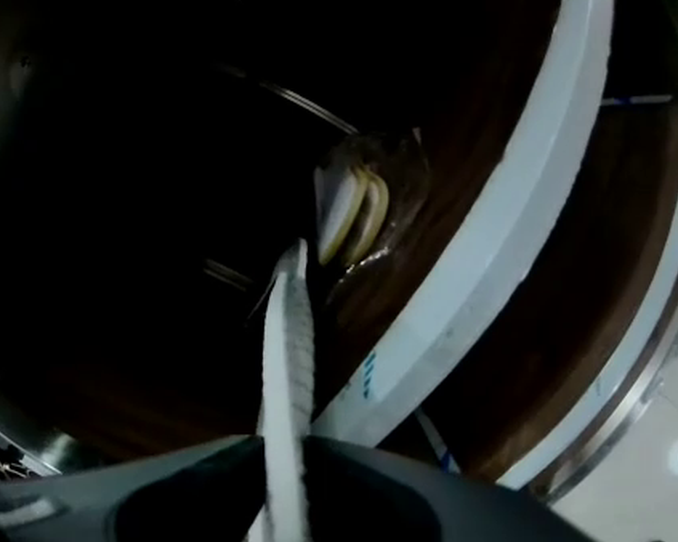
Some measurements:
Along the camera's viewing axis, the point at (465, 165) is 5.0 in out.
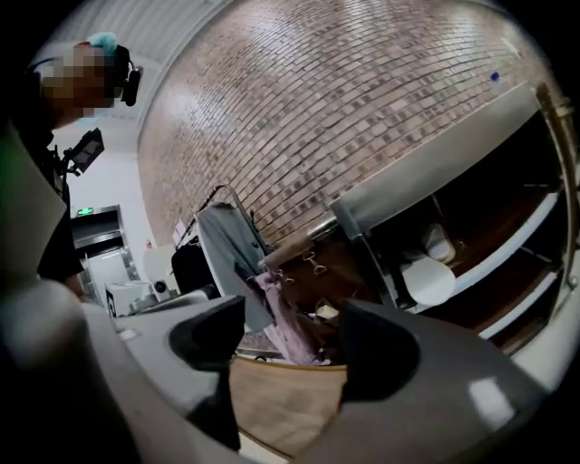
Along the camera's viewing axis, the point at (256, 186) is 33.5 in out.
